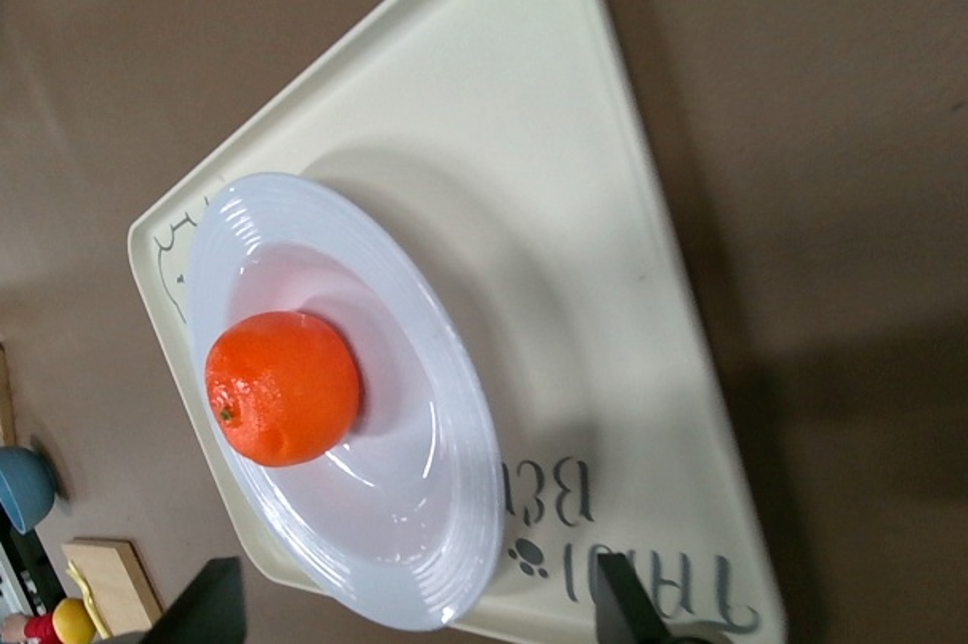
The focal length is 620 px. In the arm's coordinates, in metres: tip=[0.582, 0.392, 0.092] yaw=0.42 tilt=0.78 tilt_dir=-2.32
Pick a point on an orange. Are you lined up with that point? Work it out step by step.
Orange: at (283, 388)
Where the gripper would land, going straight down: (597, 429)
Offset right in the image ~ -0.126 m
Offset up in the image ~ -0.006 m, after correcting for the viewing angle (in raw pixels, the point is above the landing spot)
Image right, in the arm's axes = (cos(yaw), sin(yaw)) = (cos(0.42), sin(0.42)) = (0.913, 0.408)
Image up, in the arm's axes = (-sin(yaw), cos(yaw)) = (-0.408, 0.913)
Move = offset right * image right + offset up * image up = -0.126 * (0.913, 0.408) + (-0.006) * (-0.408, 0.913) = (-0.113, -0.057) m
New position = tip + move = (0.582, 0.392) + (-0.113, -0.057) = (0.469, 0.335) m
Distance to move = sqrt((-0.113)**2 + (-0.057)**2) = 0.127 m
Lined up (within 0.02 m)? 0.127 >= 0.02, so no
